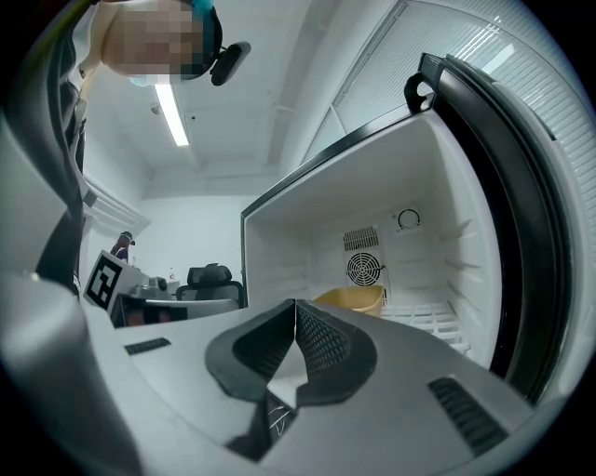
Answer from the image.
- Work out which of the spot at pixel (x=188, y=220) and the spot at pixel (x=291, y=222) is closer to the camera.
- The spot at pixel (x=291, y=222).
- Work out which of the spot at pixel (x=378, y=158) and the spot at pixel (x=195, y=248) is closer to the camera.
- The spot at pixel (x=378, y=158).
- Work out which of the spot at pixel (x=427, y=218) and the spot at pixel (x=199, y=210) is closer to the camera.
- The spot at pixel (x=427, y=218).
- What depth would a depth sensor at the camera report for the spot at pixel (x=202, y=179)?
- 2.4 metres.
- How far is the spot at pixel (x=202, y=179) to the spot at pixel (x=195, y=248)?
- 1.4 metres.
